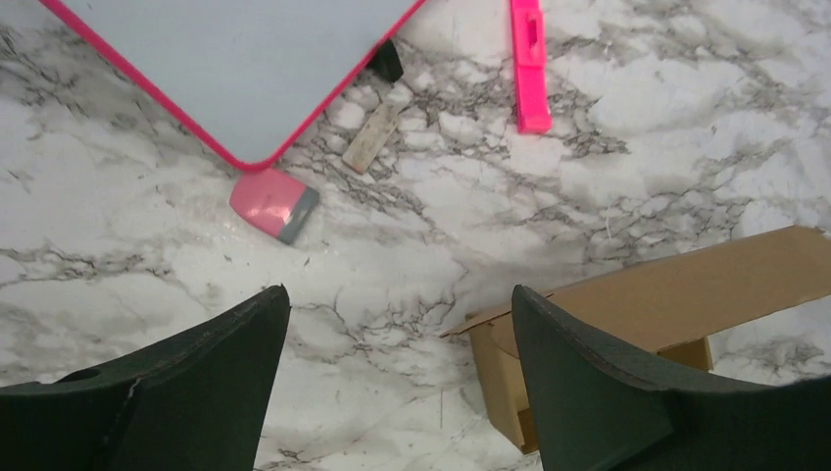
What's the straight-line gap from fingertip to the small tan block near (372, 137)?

19.9cm

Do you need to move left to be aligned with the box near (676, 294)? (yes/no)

No

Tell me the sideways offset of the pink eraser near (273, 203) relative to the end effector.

9.2cm to the left

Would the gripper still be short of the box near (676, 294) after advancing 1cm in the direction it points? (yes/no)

Yes

